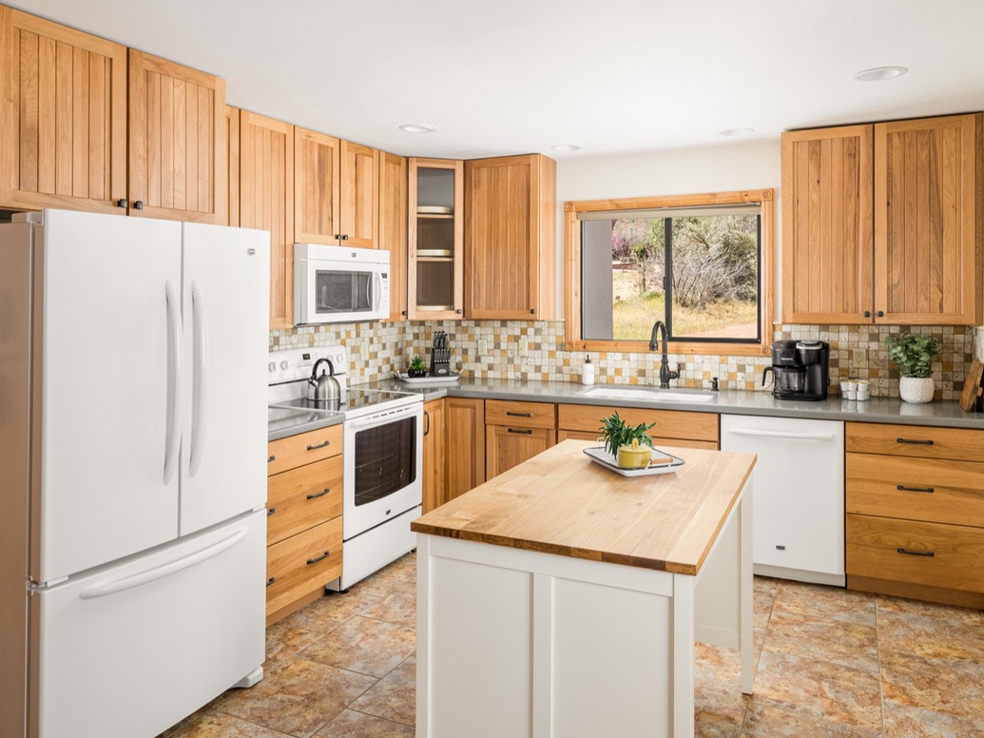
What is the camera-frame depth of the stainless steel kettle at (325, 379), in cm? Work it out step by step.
Edge pixels: (328, 357), (328, 407)
Real size across the line of sight ≈ 26.1 cm
Size in the image = 407 − 357 = 50 px
Focal length ≈ 810 px
Distance = focal length × real size / size in the image = 810 × 26.1 / 50 = 422.8 cm
